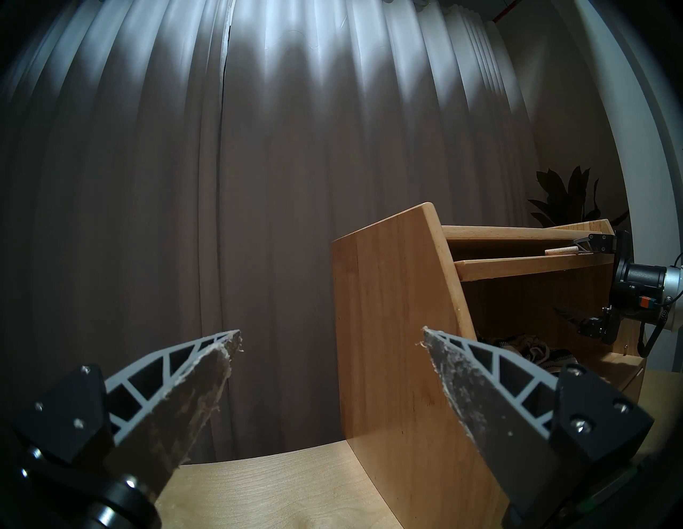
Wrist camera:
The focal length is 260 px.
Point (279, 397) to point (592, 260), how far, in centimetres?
Close to 97.9 centimetres.
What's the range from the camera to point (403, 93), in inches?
The camera is 51.0 inches from point (403, 93).
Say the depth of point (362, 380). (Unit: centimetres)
Its depth is about 37.6 centimetres.
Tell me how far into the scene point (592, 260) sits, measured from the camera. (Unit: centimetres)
It's 28.1 centimetres away.
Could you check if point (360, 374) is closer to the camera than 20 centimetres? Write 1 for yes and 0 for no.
0
